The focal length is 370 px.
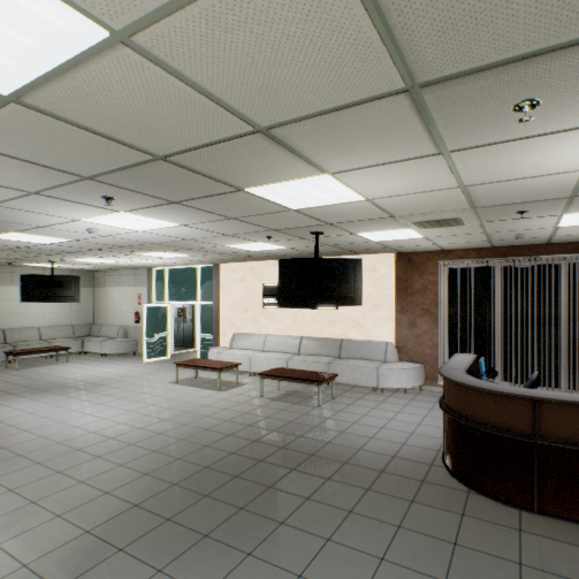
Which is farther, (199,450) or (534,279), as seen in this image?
(534,279)

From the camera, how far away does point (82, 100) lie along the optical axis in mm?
2182

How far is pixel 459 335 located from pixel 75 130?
816 cm

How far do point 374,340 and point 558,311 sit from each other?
13.0ft

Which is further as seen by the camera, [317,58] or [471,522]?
[471,522]

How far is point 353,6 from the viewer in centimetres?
143

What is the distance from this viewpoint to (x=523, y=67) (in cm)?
175

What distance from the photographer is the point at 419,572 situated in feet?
9.21

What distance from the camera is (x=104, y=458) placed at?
5.08 meters

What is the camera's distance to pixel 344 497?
392cm

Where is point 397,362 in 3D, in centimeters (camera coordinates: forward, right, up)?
(872, 263, -176)

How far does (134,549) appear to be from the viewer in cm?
321

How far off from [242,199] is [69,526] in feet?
12.1

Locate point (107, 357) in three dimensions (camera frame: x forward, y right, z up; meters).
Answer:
(13.85, -6.62, -2.52)

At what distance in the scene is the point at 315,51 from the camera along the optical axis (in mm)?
1690

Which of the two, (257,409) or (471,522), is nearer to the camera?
(471,522)

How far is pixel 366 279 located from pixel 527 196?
5.55m

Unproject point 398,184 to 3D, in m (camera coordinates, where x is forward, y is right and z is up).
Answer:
(3.60, 1.09, 1.03)

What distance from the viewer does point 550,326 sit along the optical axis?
736 centimetres

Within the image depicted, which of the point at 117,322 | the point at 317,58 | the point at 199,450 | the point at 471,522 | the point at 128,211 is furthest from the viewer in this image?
the point at 117,322

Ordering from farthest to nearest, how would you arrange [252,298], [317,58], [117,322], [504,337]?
[117,322] > [252,298] > [504,337] > [317,58]

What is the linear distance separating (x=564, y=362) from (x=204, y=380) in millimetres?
8260

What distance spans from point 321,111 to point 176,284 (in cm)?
1185
